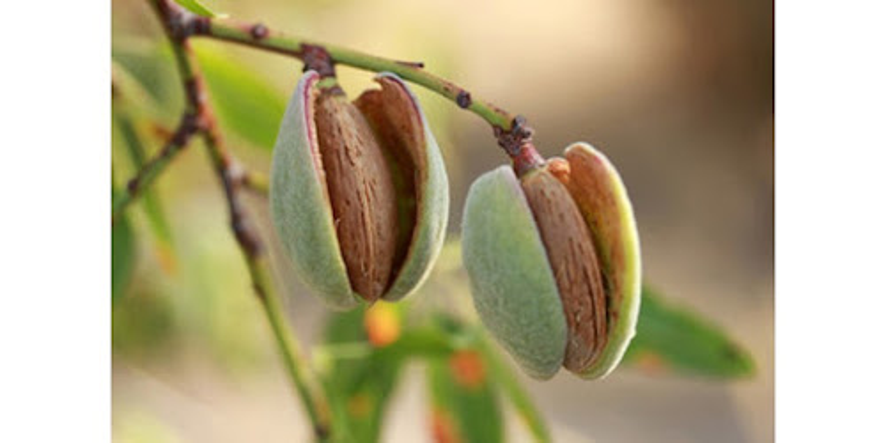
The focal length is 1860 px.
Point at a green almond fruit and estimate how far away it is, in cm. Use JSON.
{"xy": [358, 192], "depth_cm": 27.7}
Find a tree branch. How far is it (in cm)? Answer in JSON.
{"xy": [344, 57], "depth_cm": 28.2}
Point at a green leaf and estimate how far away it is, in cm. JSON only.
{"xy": [684, 342], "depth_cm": 40.2}
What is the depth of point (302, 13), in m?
0.483
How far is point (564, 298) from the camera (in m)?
0.270
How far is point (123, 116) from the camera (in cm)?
38.6
